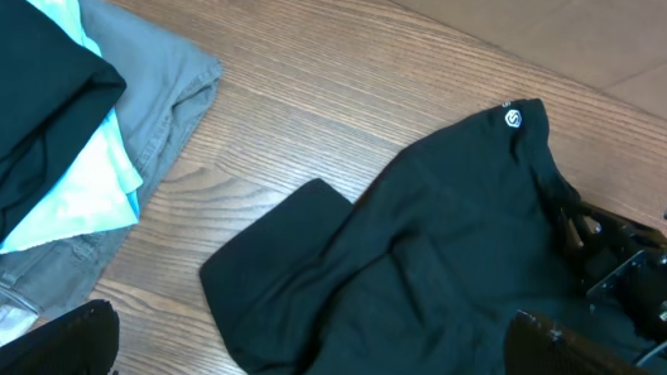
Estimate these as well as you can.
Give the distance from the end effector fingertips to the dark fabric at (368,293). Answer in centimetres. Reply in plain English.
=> From the end effector fingertips to the dark fabric at (368,293) it is 30.4 cm.
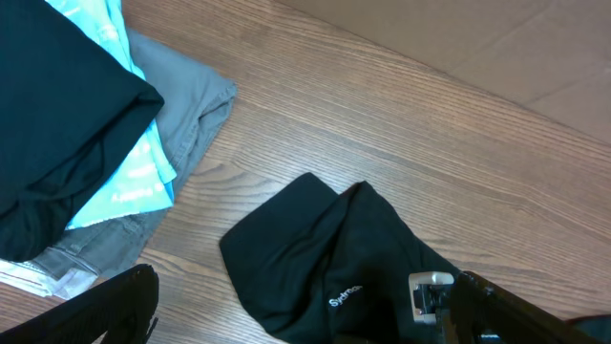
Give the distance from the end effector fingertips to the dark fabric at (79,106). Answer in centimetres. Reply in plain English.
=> From the end effector fingertips to the dark fabric at (79,106) it is 25.6 cm.
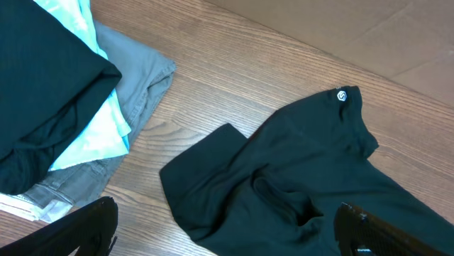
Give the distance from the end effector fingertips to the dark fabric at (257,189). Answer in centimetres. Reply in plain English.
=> From the end effector fingertips to the dark fabric at (257,189) it is 30.6 cm.
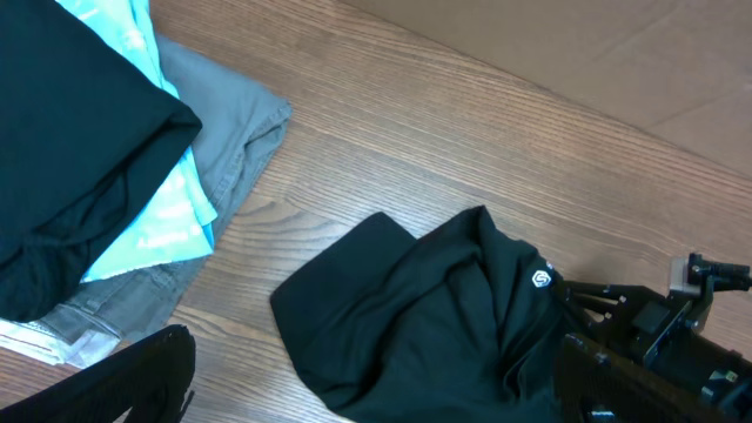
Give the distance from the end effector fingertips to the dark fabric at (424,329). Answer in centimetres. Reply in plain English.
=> From the end effector fingertips to the dark fabric at (424,329) it is 30.2 cm.
